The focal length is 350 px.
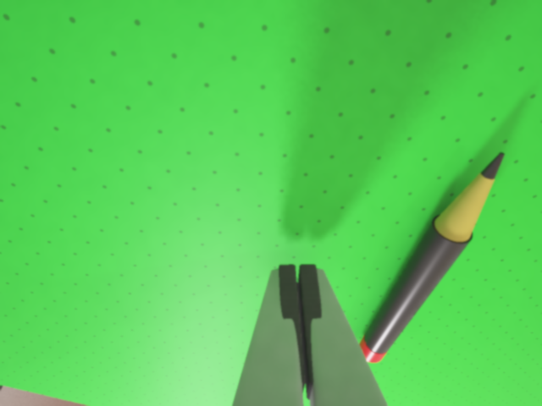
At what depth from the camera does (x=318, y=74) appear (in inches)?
3.07

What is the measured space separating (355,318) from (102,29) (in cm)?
14.3

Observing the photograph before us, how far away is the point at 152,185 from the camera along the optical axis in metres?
0.100

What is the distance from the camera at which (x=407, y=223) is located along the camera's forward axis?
0.372 ft

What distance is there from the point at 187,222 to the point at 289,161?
4.0 centimetres

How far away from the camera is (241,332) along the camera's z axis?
0.166m

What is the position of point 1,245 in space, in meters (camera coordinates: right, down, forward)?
(-0.091, 0.014, 0.118)

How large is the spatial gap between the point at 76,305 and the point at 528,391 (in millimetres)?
276

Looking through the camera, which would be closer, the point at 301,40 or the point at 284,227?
the point at 301,40

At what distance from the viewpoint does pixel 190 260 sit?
126 mm

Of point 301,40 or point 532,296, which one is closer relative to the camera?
point 301,40

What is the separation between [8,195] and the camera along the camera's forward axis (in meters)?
0.102

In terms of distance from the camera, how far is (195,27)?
0.233 feet

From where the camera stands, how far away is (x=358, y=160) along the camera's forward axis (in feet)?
0.312

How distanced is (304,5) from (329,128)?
2.9 centimetres

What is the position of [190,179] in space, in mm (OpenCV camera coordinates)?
(-23, -7, 99)

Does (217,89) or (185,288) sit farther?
(185,288)
